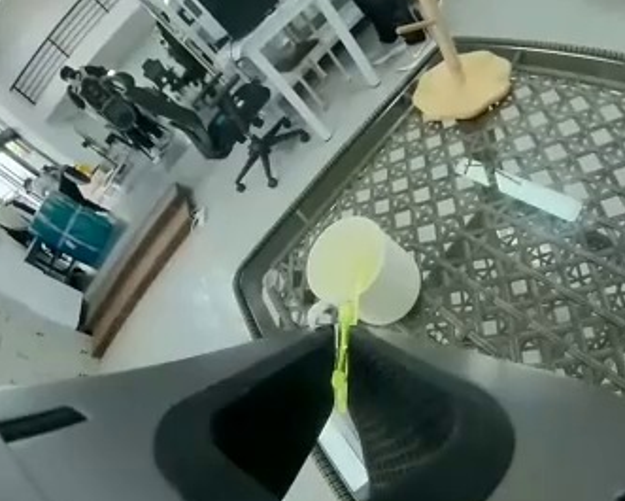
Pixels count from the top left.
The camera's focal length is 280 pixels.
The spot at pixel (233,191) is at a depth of 214.3 cm.
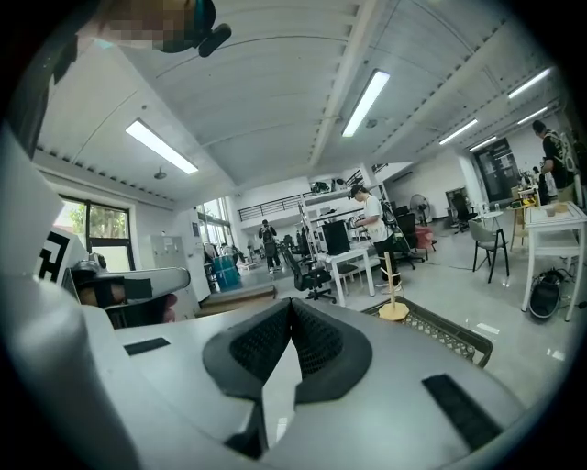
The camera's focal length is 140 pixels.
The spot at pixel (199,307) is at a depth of 263.5 cm.
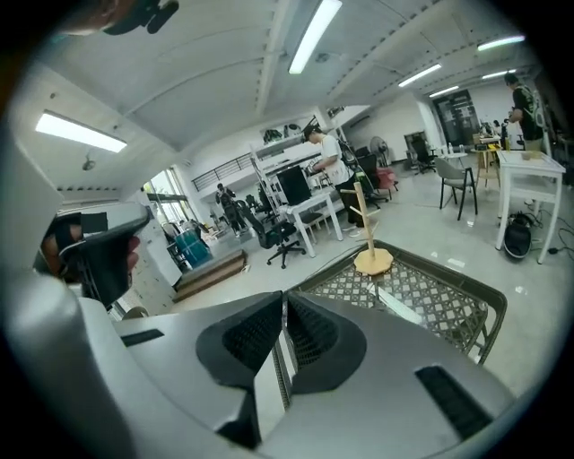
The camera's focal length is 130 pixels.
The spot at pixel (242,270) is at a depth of 235.8 cm.
